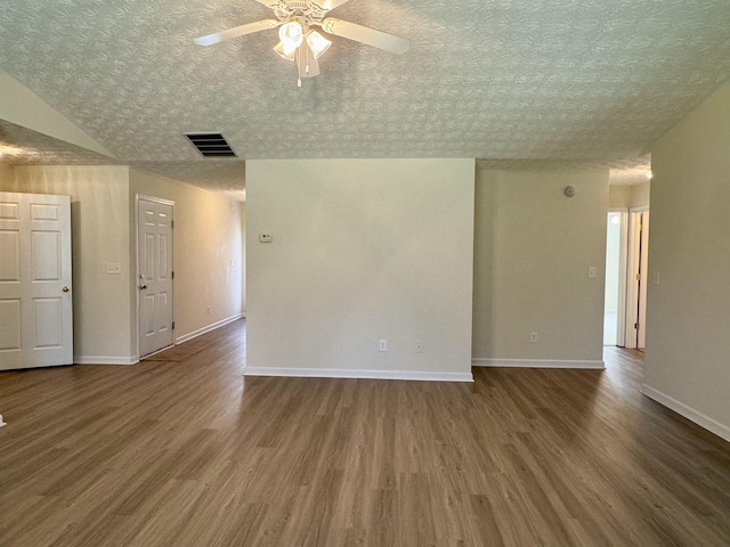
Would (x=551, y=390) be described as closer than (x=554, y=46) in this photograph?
No

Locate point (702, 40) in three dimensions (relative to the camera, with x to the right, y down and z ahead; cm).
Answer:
(222, -154, 248)

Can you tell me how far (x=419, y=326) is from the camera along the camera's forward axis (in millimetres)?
4066

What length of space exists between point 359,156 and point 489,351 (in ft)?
9.18

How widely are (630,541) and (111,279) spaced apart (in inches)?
205

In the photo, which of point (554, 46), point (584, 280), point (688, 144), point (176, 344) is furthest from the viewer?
point (176, 344)

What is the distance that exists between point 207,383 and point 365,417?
6.01ft

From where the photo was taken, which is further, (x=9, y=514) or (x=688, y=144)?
(x=688, y=144)

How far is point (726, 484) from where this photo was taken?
2191 millimetres

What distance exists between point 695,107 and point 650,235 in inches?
44.9

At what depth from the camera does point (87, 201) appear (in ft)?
14.6

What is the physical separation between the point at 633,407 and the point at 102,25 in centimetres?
510

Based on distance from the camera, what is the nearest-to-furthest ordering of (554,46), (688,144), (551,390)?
(554,46), (688,144), (551,390)

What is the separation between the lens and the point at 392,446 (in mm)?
2607

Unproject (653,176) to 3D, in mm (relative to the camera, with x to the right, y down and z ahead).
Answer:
(2802, -949, 3650)

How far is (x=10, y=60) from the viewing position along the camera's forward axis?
2822 mm

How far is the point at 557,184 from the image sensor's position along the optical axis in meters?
4.56

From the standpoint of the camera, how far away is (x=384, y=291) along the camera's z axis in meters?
4.07

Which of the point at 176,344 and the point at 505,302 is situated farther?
the point at 176,344

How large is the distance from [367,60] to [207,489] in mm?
3039

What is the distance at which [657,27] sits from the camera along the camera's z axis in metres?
2.41

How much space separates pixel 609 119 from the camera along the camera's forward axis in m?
3.32

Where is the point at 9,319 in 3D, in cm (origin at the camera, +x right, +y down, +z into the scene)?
(-394, 51, 416)
